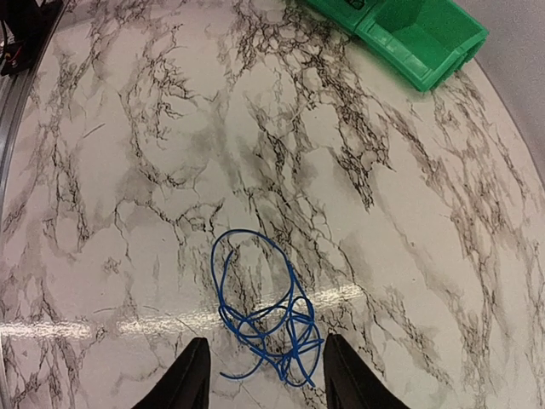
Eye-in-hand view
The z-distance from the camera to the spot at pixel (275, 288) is 0.232 m.
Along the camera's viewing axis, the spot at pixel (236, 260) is 0.238 m out.
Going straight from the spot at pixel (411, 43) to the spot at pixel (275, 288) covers 0.399 m.
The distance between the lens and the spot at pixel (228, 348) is 0.212 m.
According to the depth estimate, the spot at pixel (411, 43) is 0.363 m from the camera.
